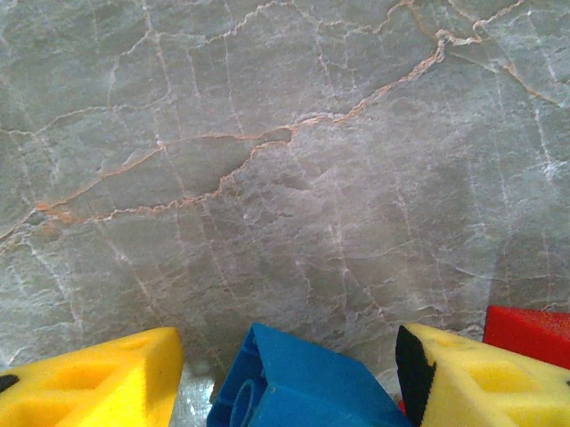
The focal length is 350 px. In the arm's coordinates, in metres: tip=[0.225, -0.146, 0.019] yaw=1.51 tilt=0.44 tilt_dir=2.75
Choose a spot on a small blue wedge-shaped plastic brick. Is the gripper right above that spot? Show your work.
Small blue wedge-shaped plastic brick: at (286, 382)
Where the gripper would land: (285, 343)
Offset right in the picture ≈ -0.003 m
Offset up in the picture ≈ 0.000 m
Picture right, in the arm's axes = (cos(yaw), sin(yaw)) = (cos(1.51), sin(1.51)) = (0.061, 0.998)
Picture up, in the arm's axes = (-sin(yaw), cos(yaw)) = (-0.998, 0.061)
Move = offset right * picture right + offset up * picture up = -0.003 * (0.061, 0.998) + 0.000 * (-0.998, 0.061) = (0.000, -0.003) m
New position = tip + move = (0.225, -0.146) + (0.000, -0.003) = (0.225, -0.149) m
Distance to move = sqrt(0.000^2 + (-0.003)^2) = 0.003 m
Lined up (within 0.02 m)? 0.003 < 0.02, so yes
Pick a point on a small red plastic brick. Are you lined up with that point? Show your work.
Small red plastic brick: at (535, 334)
Where the gripper would land: (285, 343)
Offset right in the picture ≈ 0.066 m
Offset up in the picture ≈ 0.001 m
Picture right, in the arm's axes = (cos(yaw), sin(yaw)) = (cos(1.51), sin(1.51)) = (0.061, 0.998)
Picture up, in the arm's axes = (-sin(yaw), cos(yaw)) = (-0.998, 0.061)
Move = offset right * picture right + offset up * picture up = 0.066 * (0.061, 0.998) + 0.001 * (-0.998, 0.061) = (0.003, 0.066) m
New position = tip + move = (0.225, -0.146) + (0.003, 0.066) = (0.228, -0.080) m
Distance to move = sqrt(0.003^2 + 0.066^2) = 0.066 m
Lined up (within 0.02 m)? 0.066 >= 0.02, so no
